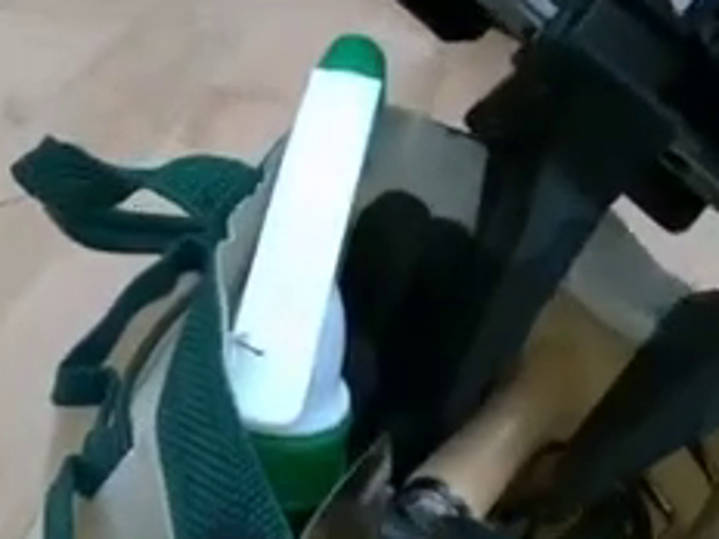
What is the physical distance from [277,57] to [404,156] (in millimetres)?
288

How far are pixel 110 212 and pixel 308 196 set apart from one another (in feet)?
0.13

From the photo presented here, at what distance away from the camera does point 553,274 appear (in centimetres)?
20.7

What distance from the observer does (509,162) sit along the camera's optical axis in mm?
222

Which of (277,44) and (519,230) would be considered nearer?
(519,230)

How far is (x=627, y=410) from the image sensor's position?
217 millimetres

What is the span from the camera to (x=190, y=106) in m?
0.45

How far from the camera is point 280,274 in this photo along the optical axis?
0.16 metres

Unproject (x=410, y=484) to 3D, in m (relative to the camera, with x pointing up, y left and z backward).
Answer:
(-0.042, -0.010, -0.196)

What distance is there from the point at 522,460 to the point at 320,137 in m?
0.09

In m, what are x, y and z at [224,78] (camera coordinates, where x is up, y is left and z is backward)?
(0.087, 0.064, -0.471)

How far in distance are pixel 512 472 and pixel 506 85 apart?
0.267ft

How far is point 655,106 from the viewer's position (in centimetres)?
20.1

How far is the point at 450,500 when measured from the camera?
195 mm

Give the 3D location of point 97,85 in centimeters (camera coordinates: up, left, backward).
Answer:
(7.9, 11.3, -43.2)

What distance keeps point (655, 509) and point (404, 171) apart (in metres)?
0.10

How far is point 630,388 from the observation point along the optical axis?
0.22 m

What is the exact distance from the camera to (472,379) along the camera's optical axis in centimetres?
20.5

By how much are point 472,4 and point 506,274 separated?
0.238ft
